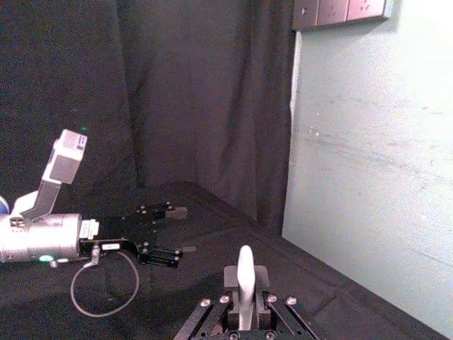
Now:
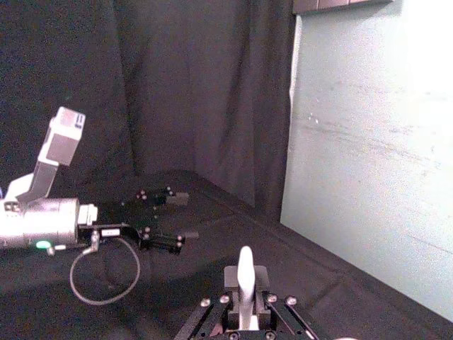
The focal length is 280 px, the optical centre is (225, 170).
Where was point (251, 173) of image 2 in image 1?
[253, 185]
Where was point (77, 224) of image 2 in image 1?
[79, 239]
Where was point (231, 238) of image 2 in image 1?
[231, 251]
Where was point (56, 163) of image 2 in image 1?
[59, 182]
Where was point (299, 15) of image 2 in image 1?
[298, 31]
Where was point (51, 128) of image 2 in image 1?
[54, 150]
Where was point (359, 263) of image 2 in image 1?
[361, 275]
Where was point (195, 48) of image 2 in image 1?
[197, 63]
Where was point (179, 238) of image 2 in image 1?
[176, 252]
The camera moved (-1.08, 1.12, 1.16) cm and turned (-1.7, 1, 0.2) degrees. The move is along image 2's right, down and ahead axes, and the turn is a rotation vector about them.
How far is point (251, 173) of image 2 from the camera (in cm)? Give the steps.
In image 1: (253, 185)
Lens distortion: small
Corrected for the turn = (253, 185) rotated by (1.7, -1, -0.2) degrees = (248, 177)
Parallax in y = 177 - 173 = 4 px, too small to triangulate
Depth ≈ 96.7 cm
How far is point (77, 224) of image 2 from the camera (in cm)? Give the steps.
In image 1: (79, 239)
Lens distortion: small
Corrected for the turn = (79, 239) rotated by (1.7, -1, -0.2) degrees = (74, 231)
Parallax in y = 231 - 224 = 7 px, too small to triangulate
Depth ≈ 34.4 cm
